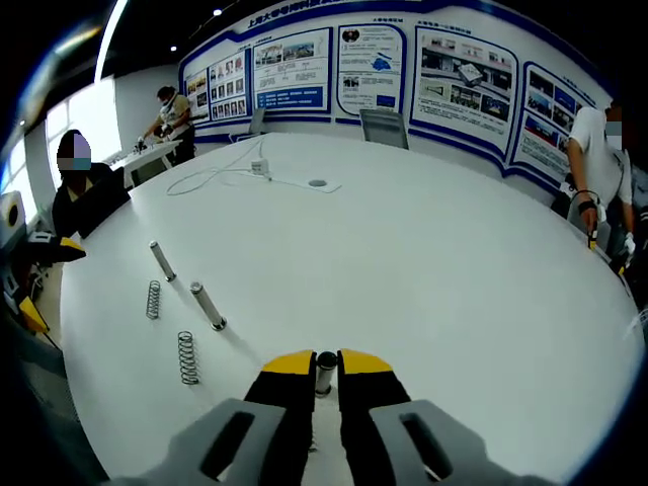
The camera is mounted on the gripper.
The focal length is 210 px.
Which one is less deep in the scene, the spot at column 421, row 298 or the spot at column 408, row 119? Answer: The spot at column 421, row 298
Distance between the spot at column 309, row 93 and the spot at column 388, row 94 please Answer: 3.0 feet
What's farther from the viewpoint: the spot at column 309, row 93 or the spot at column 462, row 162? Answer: The spot at column 309, row 93
